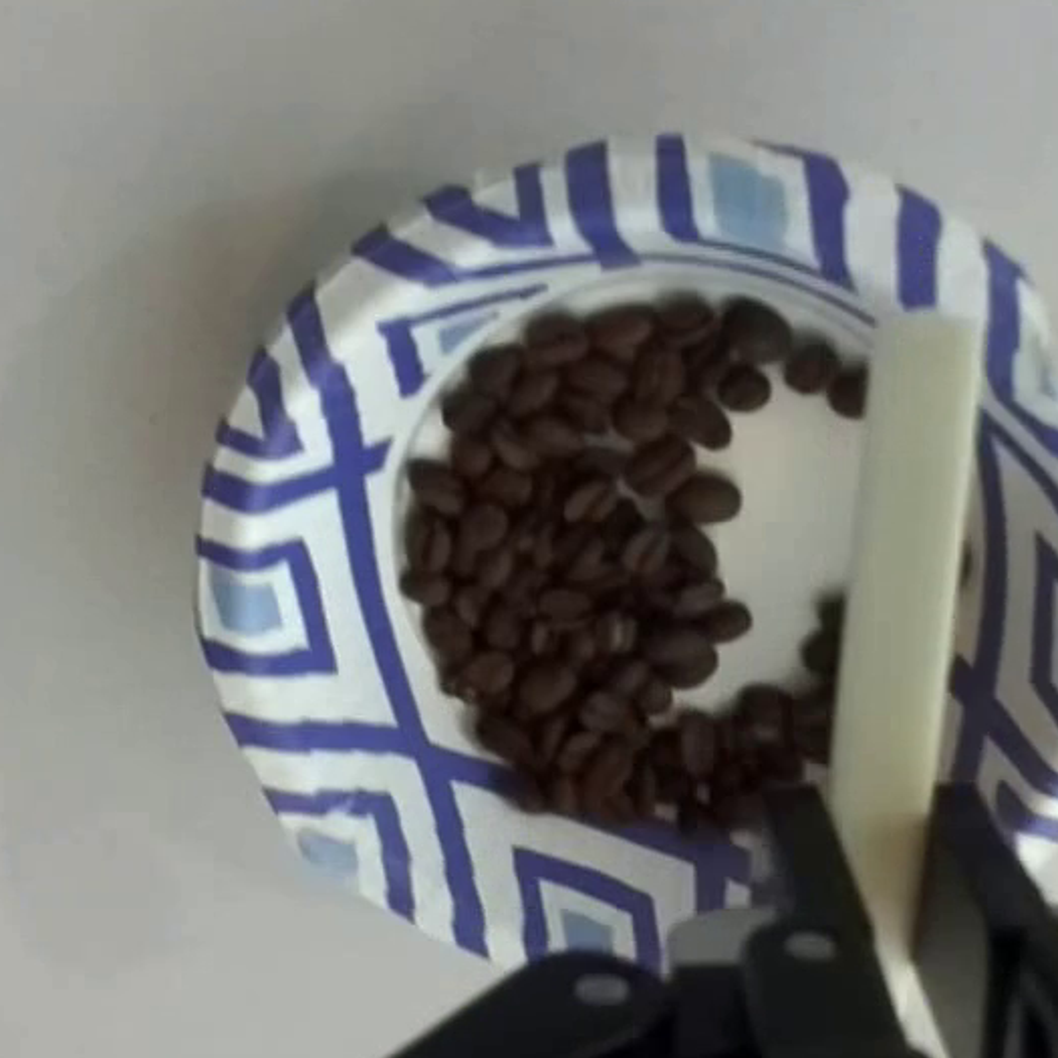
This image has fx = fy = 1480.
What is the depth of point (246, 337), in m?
0.246
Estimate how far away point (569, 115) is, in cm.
22.3
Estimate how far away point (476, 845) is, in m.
0.267
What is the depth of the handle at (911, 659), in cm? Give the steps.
Real span ~ 1.1 cm
Edges: (842, 652), (952, 664)
Span in the image = sqrt((952 - 842)**2 + (664 - 652)**2) = 111 px
Depth = focal length * real span / span in the image = 1480 * 1.1 / 111 = 14.7 cm
